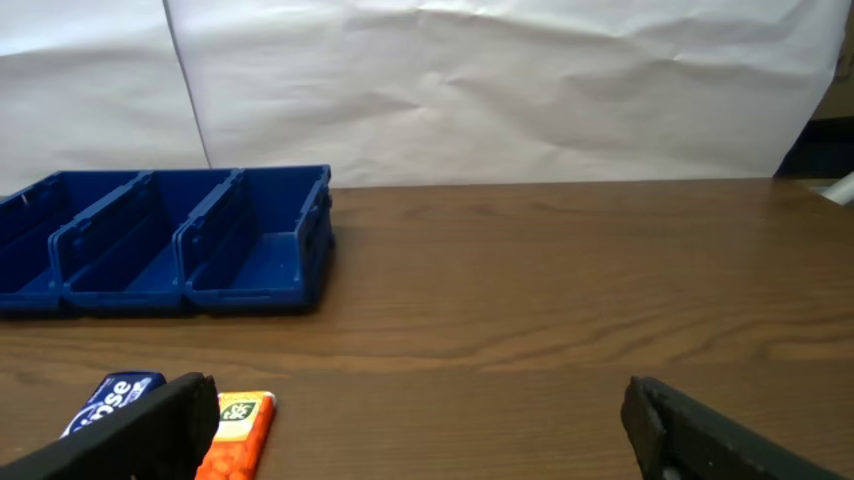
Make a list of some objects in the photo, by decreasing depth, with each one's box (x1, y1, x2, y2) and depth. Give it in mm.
white paper sheet: [168, 0, 849, 185], 542 mm
white paper sheet: [0, 0, 207, 195], 533 mm
blue plastic bin: [177, 167, 334, 311], 491 mm
blue plastic bin: [0, 172, 136, 312], 423 mm
blue plastic bin: [49, 169, 232, 311], 409 mm
dark blue package: [60, 371, 167, 437], 280 mm
orange snack package: [196, 391, 276, 480], 273 mm

